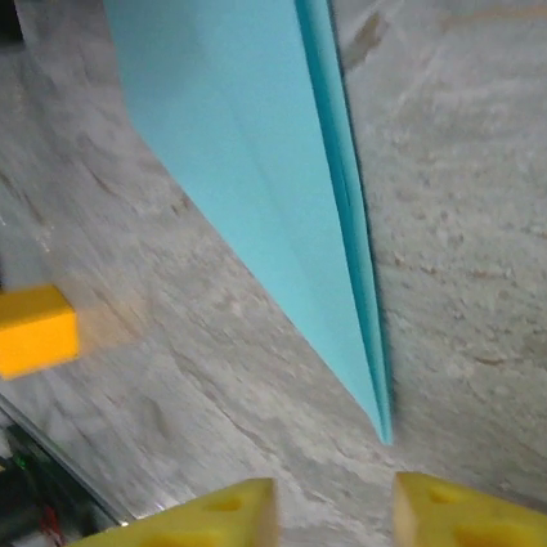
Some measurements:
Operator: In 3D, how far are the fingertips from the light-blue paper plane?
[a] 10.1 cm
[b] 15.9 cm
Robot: a
